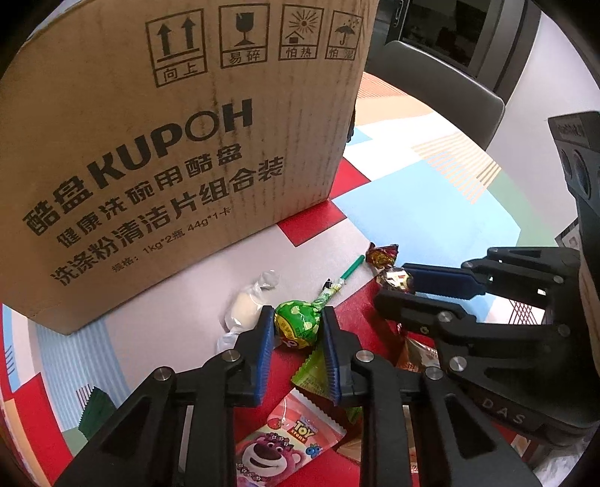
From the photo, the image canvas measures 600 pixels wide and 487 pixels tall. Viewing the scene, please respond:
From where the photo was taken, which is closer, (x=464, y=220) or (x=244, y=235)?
(x=244, y=235)

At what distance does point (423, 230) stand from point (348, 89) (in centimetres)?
13.0

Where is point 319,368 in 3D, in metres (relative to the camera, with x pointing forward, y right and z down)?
(0.110, 0.011, 0.059)

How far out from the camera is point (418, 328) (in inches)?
3.75

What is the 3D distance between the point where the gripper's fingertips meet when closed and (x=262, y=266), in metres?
0.038

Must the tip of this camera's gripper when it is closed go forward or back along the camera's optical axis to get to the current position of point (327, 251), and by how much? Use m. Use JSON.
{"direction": "forward", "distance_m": 0.022}

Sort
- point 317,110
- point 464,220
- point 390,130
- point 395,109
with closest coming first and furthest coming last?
point 317,110, point 464,220, point 390,130, point 395,109

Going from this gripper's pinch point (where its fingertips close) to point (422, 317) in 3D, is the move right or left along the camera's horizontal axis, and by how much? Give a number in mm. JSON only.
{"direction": "right", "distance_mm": 60}

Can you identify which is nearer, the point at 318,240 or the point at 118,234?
the point at 118,234

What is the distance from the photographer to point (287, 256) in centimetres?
14.9

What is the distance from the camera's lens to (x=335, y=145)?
11.9cm

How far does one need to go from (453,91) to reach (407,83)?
122 mm

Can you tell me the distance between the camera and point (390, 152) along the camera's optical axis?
0.722ft

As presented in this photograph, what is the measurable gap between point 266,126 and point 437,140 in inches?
11.77

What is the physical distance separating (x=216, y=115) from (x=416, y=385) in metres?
0.119

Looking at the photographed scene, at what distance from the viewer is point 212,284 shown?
135 mm

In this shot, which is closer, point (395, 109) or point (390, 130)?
point (390, 130)

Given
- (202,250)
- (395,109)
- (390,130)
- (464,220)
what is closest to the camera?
(202,250)

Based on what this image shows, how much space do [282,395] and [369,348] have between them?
2.21 inches

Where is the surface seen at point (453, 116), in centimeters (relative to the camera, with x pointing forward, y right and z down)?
(37.0, 36.3, -32.2)

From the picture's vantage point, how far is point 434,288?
12.1cm

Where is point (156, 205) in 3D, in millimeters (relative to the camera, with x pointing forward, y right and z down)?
(83, -60, -21)

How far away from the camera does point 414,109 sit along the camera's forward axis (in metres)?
0.306

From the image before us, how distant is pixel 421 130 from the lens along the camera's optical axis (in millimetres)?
265

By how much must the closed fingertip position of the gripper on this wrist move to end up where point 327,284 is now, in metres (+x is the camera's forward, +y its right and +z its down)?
(0.007, 0.019, -0.017)

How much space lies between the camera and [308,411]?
0.326 feet

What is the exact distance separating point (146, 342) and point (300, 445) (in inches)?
4.15
